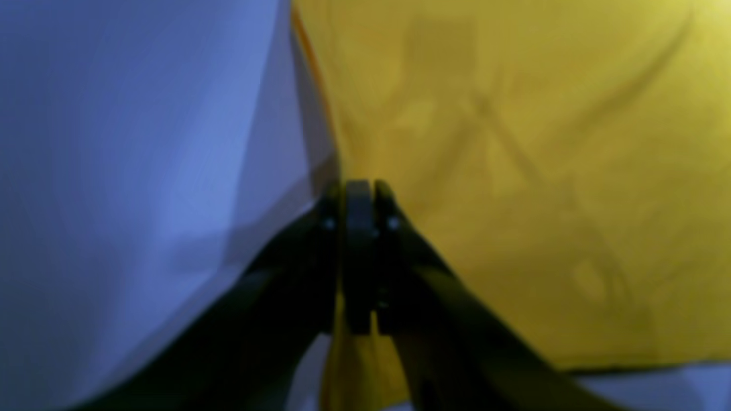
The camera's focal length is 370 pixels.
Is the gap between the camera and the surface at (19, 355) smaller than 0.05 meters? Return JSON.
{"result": false}

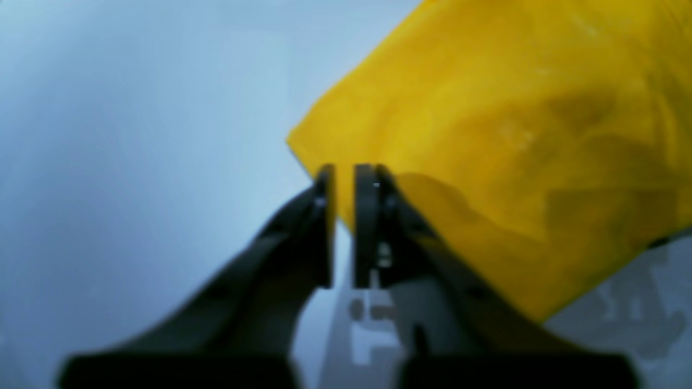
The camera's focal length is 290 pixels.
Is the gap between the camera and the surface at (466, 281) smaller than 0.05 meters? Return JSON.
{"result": false}

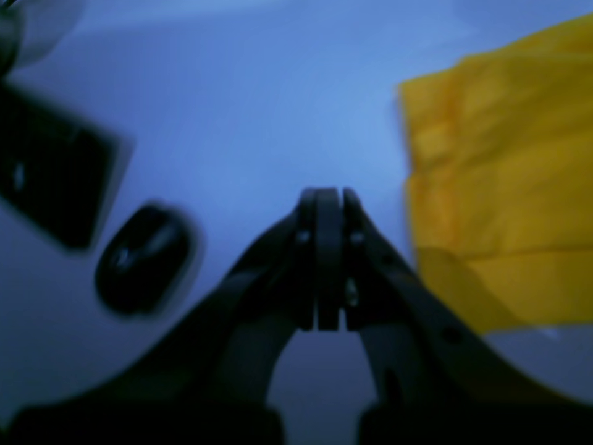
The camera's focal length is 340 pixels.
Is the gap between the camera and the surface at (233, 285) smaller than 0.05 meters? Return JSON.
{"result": false}

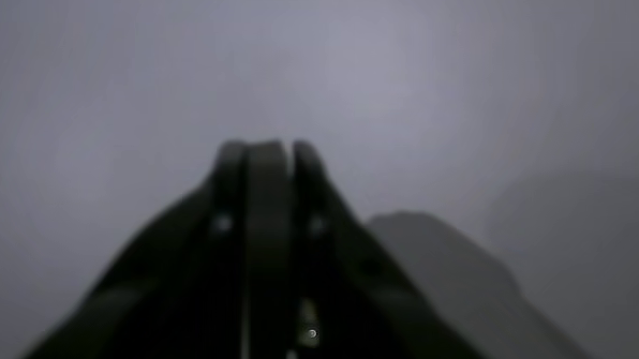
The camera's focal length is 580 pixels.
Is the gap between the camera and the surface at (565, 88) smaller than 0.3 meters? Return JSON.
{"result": true}

